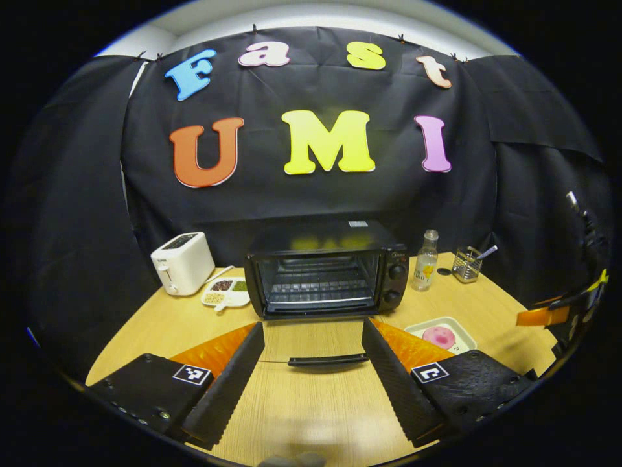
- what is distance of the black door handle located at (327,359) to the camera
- 29.4 cm
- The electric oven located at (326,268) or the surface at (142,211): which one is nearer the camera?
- The electric oven located at (326,268)
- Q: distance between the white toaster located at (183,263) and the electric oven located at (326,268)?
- 41.3 cm
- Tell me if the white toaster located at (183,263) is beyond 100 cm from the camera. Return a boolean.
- False
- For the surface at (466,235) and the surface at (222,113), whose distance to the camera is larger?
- The surface at (466,235)
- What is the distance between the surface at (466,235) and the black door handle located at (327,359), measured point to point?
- 91.6 cm
